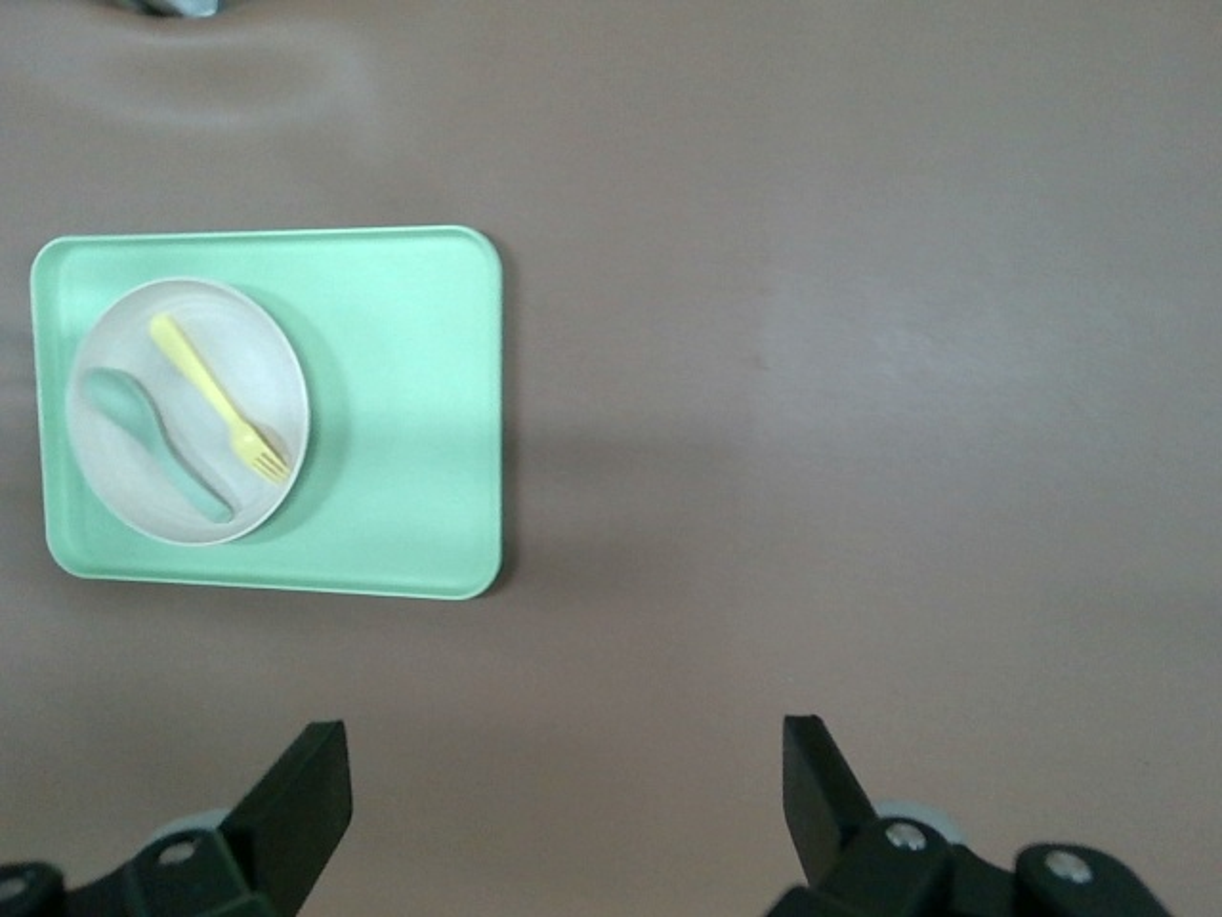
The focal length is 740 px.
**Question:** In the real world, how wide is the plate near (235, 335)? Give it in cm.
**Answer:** roughly 18.8 centimetres

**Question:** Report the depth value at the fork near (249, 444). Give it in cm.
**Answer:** The camera is 54.5 centimetres from the fork near (249, 444).

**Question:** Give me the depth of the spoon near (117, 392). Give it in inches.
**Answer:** 21.6 inches, roughly.

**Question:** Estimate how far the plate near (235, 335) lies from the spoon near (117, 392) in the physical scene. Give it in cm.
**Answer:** About 9.9 centimetres.

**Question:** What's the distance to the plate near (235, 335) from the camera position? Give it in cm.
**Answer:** Somewhere near 54.9 centimetres.

